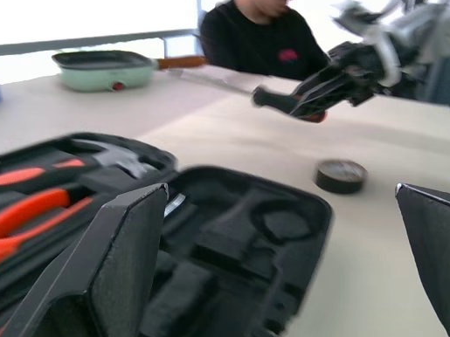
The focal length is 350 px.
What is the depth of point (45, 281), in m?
0.06
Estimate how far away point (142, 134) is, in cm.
45.9
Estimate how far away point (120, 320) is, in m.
0.07
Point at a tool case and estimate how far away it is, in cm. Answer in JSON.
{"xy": [242, 237], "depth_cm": 23.5}
